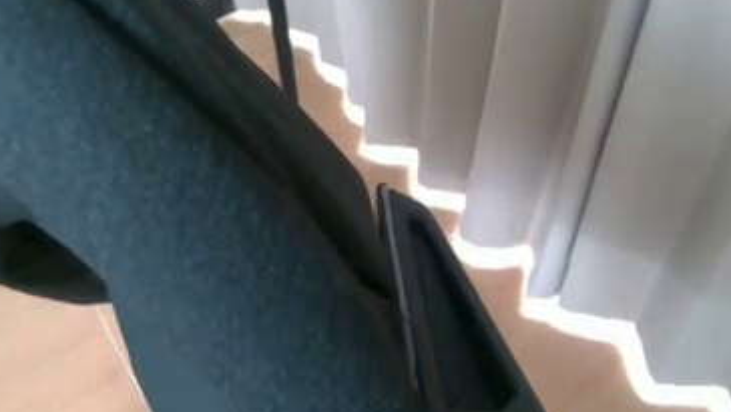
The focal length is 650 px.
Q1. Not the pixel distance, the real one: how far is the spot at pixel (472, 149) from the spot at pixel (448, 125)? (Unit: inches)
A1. 2.6 inches

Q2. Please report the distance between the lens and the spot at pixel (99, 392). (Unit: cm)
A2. 116.1 centimeters

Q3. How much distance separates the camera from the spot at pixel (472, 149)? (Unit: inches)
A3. 50.0 inches

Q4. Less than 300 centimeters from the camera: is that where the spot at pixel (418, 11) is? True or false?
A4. true

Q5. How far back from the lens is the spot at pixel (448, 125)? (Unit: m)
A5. 1.276 meters

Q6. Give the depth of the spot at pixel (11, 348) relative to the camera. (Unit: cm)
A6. 122.7 centimeters

